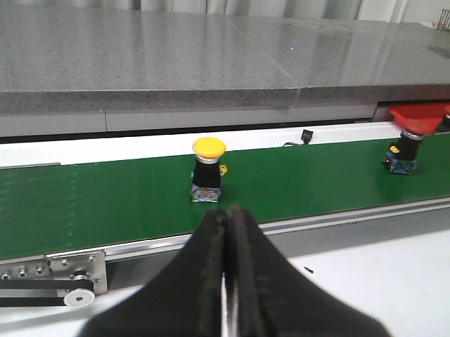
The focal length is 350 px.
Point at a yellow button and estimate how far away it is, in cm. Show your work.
Pixel: (209, 147)
Opposite edges: (193, 148), (225, 148)
Apparent size = 225 - 193 = 32 px
Real size ≈ 3.8 cm
Depth = focal length × real size / apparent size = 350 × 3.8 / 32 = 41.6 cm
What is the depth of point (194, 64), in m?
0.748
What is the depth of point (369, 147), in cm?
58.0
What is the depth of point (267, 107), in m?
0.702
